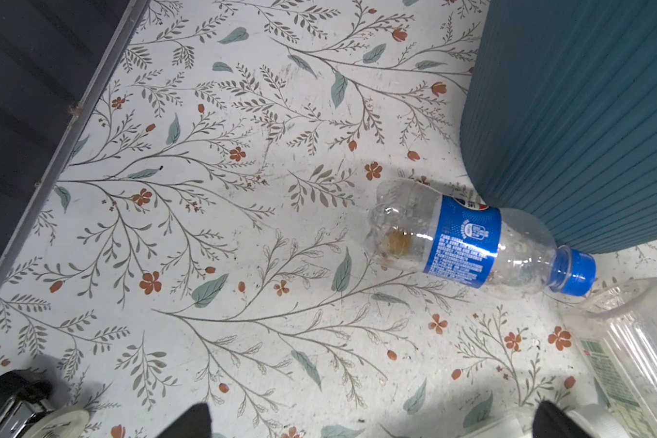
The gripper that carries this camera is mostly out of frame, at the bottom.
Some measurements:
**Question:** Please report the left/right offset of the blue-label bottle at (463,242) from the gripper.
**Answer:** Around 6.4 centimeters to the right.

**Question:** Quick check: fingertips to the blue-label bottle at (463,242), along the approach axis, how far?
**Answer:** Looks like 12.8 centimeters.

